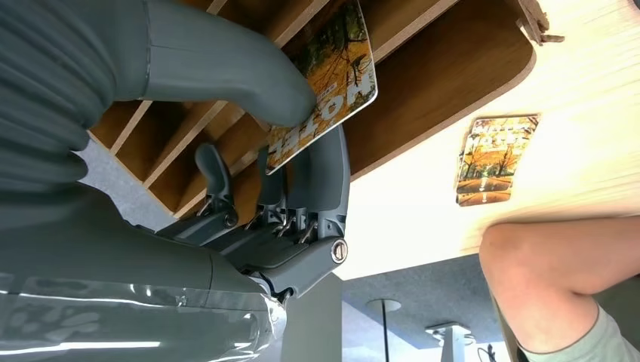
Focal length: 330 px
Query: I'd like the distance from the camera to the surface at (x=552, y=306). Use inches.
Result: about 11.6 in
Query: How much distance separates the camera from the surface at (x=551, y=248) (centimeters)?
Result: about 30.1 cm
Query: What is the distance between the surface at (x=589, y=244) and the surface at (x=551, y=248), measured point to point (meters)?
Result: about 0.031 m
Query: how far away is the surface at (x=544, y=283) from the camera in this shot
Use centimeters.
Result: about 29.8 cm
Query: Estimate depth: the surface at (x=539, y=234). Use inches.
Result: about 12.2 in
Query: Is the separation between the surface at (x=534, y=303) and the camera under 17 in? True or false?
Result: true
